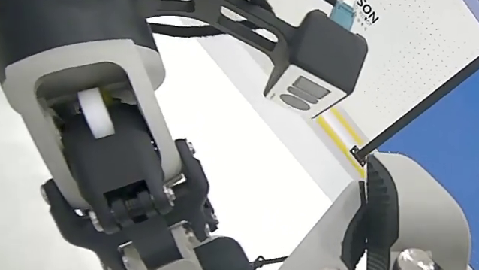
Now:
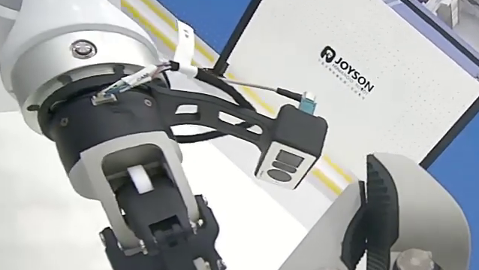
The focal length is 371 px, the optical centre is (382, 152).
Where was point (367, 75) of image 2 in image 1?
[374, 4]
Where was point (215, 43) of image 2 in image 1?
out of view
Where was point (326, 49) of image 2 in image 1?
out of view
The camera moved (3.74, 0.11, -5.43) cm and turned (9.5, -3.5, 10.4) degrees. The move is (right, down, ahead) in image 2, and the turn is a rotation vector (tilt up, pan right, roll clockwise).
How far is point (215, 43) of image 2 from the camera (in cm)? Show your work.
Same point in image 1: out of view, so can't triangulate
Depth: about 162.7 cm
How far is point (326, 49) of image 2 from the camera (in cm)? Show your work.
Same point in image 1: out of view, so can't triangulate
Depth: about 156.8 cm
